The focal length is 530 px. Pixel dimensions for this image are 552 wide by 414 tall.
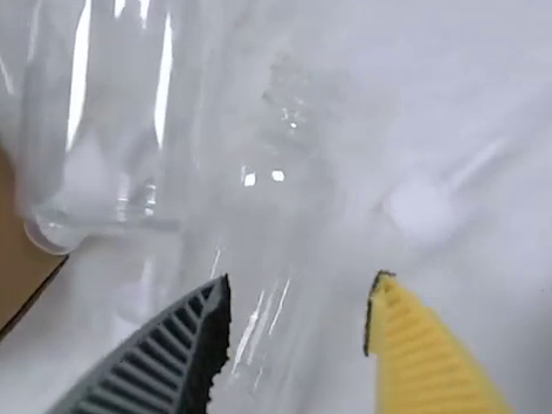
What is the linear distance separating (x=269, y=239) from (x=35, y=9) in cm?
10.4

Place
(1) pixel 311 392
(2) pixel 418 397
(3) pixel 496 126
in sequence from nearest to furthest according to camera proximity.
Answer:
(2) pixel 418 397 < (3) pixel 496 126 < (1) pixel 311 392

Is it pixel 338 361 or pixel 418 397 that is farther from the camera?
pixel 338 361

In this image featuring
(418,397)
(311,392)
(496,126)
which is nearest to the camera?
(418,397)

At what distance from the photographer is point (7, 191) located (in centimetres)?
18.5

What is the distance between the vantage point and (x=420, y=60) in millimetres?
159

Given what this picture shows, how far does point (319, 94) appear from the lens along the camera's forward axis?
0.17 m

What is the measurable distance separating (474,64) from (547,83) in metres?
0.02

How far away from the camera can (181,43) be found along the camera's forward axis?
0.16m

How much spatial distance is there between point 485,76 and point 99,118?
0.12m

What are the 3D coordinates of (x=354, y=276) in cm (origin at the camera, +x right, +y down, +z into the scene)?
(2.8, 2.5, 18.9)

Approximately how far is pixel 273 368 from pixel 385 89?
11.3cm

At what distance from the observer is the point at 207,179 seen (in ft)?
0.59

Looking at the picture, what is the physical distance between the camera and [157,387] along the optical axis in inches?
3.76

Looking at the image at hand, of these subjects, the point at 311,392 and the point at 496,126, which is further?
the point at 311,392

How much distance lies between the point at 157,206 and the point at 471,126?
0.350ft

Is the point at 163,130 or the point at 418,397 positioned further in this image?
the point at 163,130

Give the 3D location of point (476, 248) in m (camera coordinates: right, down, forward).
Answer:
(0.068, 0.014, 0.180)

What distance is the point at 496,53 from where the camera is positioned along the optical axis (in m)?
0.16

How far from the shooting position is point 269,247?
0.613 ft

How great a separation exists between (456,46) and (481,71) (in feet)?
0.04

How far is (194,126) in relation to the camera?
0.17 metres

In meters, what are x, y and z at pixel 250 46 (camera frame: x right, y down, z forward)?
(-0.008, -0.049, 0.162)
